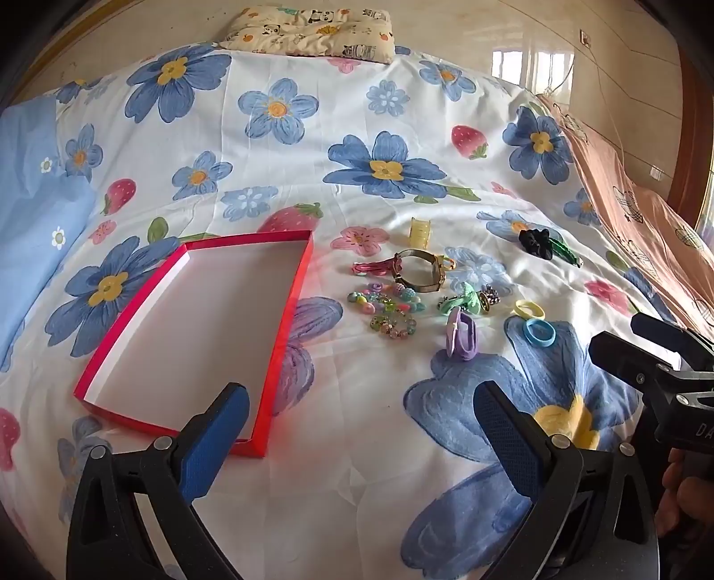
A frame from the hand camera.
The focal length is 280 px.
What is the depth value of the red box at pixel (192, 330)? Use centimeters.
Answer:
The depth of the red box at pixel (192, 330) is 25.1 cm.
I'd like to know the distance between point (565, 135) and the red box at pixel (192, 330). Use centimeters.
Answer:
Straight-line distance, point (565, 135) to the red box at pixel (192, 330): 105.5 cm.
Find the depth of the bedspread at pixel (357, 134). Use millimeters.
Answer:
The bedspread at pixel (357, 134) is at a depth of 568 mm.
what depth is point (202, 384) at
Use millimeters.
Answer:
From the viewpoint of this photo, point (202, 384) is 201 mm away.
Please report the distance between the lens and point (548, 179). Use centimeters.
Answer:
The z-distance from the camera to point (548, 179) is 61.1 cm.
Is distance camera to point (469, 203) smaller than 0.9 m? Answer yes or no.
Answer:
Yes.
